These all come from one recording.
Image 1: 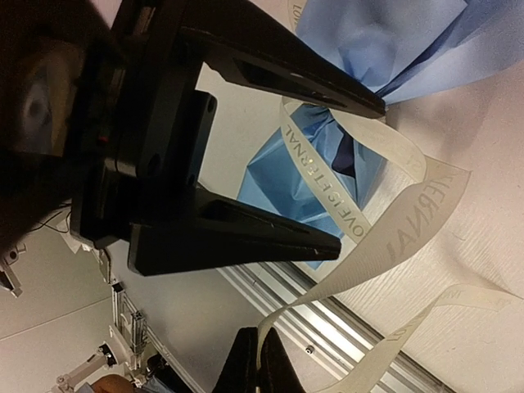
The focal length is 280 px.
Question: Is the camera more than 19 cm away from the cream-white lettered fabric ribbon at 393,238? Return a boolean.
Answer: False

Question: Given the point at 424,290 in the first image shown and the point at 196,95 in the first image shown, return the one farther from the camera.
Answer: The point at 424,290 in the first image shown

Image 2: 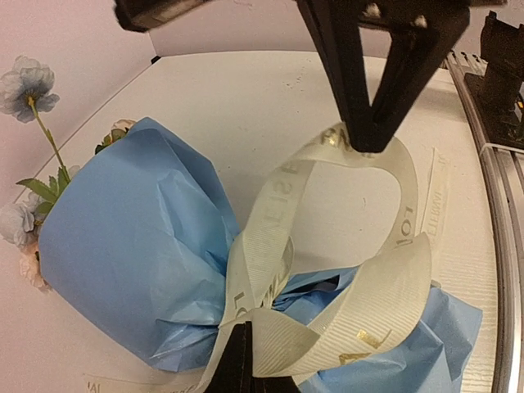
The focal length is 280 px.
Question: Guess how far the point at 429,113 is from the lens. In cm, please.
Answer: 34.8 cm

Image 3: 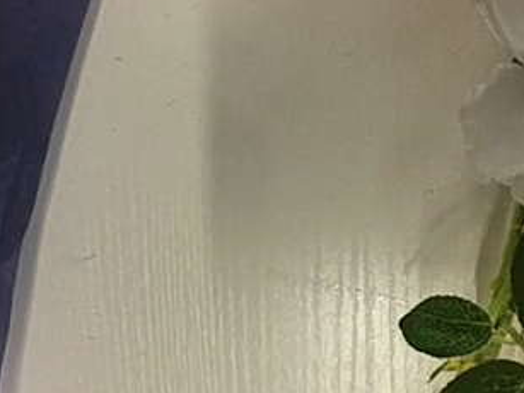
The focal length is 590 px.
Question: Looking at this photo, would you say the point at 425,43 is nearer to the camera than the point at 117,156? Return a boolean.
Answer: True

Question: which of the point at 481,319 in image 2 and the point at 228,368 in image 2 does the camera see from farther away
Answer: The point at 481,319 in image 2

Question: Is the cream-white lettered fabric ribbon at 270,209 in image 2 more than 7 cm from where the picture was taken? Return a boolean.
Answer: True

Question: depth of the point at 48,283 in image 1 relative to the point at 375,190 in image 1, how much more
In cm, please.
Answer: 118.8 cm

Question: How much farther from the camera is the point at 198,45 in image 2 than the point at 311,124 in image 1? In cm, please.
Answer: 42.6 cm

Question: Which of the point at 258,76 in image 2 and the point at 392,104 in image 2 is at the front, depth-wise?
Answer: The point at 392,104 in image 2

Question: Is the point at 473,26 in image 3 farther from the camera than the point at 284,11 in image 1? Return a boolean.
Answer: False

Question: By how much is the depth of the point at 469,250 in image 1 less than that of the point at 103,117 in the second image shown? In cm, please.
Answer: 30.0 cm

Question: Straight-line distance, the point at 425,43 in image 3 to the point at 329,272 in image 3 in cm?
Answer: 8.2 cm

